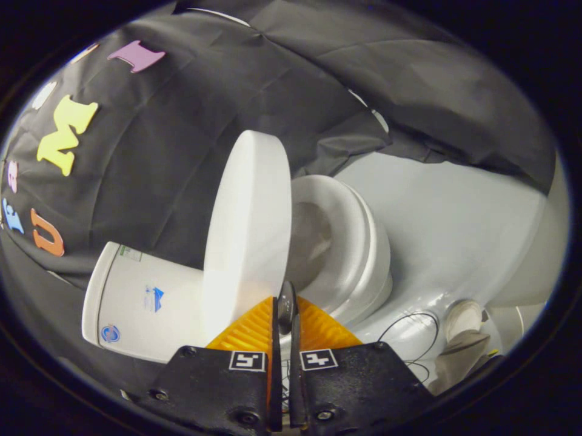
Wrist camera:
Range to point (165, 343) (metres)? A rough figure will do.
Approximately 0.28 m.
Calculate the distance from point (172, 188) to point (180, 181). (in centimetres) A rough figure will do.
Approximately 6 cm.
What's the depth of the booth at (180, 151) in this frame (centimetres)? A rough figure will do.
Approximately 68 cm.
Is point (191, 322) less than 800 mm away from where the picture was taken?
Yes.
